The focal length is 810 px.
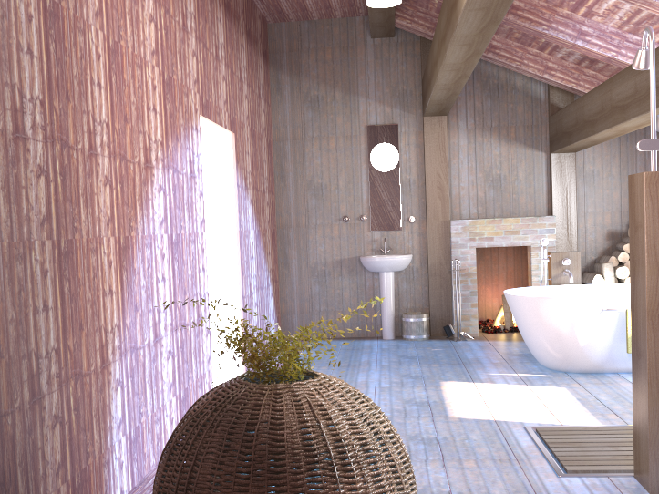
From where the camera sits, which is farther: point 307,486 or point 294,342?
point 294,342

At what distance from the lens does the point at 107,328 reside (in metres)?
3.80

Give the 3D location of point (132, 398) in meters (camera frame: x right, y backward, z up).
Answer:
(-1.02, -4.13, -0.79)

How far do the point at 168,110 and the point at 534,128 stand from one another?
17.3 ft

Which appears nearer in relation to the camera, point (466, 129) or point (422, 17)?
point (422, 17)

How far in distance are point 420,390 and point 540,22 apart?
3220mm

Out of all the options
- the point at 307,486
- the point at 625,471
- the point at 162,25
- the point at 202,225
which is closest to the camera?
the point at 307,486

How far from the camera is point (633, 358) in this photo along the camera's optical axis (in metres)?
3.97

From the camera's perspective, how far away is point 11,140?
2916 mm

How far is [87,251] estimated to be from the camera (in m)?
3.61

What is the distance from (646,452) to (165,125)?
3.22m

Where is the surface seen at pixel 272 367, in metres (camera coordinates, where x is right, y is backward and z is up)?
(-0.20, -2.83, -0.43)

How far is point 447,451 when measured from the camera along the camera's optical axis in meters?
4.56

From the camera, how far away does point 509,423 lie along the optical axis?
5150 millimetres

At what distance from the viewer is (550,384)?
6322mm

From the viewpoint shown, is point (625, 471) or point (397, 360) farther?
point (397, 360)

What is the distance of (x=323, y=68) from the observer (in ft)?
30.4

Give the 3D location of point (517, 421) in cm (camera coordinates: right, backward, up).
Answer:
(120, -519, -111)

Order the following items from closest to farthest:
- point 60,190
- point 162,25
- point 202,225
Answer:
1. point 60,190
2. point 162,25
3. point 202,225

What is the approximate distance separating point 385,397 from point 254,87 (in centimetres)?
374

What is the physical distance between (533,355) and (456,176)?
276 cm

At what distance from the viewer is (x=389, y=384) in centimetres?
653

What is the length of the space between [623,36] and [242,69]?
10.9 feet
